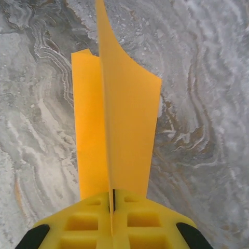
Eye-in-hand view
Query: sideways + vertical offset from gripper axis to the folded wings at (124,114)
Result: Right 0.010 m / up 0.018 m.
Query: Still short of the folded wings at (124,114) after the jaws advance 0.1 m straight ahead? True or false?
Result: False.
